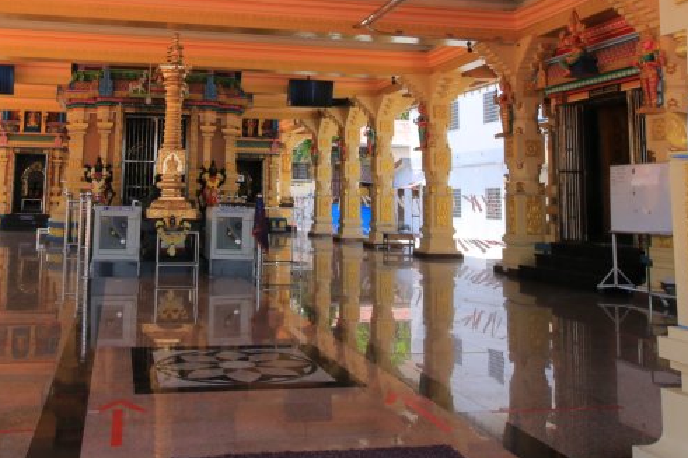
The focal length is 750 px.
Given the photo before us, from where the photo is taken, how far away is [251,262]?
32.9 ft

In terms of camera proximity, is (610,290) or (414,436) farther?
(610,290)

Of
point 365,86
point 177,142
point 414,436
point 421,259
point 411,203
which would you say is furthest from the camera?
point 411,203

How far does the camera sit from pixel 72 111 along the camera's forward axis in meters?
13.6

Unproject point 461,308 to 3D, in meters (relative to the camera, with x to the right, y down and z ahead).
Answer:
(1.05, 0.69, 7.30)

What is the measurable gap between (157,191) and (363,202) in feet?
24.3

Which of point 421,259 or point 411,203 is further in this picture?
point 411,203

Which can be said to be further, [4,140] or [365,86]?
[4,140]

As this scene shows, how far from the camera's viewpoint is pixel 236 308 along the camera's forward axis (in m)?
6.96

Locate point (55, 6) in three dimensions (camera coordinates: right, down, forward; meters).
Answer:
(-3.33, -2.55, 8.03)

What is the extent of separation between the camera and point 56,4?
26.4 ft

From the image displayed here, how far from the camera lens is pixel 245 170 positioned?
23.8 metres

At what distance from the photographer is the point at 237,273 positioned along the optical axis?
9.91 metres

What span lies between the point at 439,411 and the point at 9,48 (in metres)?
9.51

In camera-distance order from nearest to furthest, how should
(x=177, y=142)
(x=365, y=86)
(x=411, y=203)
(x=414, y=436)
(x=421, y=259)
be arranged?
1. (x=414, y=436)
2. (x=177, y=142)
3. (x=421, y=259)
4. (x=365, y=86)
5. (x=411, y=203)

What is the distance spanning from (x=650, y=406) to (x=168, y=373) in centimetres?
249

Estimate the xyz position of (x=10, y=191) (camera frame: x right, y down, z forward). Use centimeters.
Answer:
(-981, -112, 2113)

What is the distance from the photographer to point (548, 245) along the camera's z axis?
34.7 feet

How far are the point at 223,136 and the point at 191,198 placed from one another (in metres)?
1.72

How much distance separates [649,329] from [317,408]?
3675mm

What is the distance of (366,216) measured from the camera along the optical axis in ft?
70.0

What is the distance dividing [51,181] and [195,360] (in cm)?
1689

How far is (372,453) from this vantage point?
308cm
